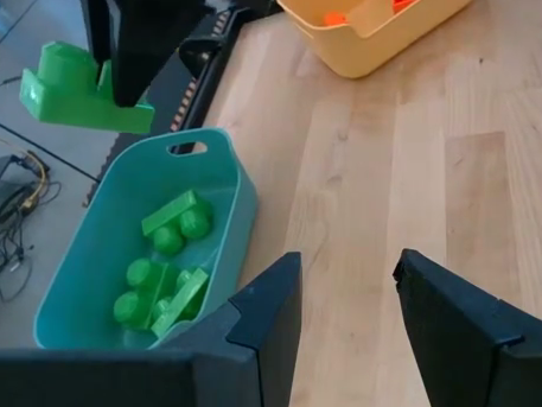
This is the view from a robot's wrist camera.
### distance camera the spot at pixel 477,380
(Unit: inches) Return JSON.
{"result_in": 2.4}

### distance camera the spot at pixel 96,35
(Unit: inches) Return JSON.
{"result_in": 9.2}

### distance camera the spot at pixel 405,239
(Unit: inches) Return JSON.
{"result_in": 11.6}

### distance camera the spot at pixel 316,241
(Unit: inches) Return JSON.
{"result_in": 13.1}

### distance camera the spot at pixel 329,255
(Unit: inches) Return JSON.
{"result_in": 12.6}

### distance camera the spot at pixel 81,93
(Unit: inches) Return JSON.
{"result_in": 8.8}

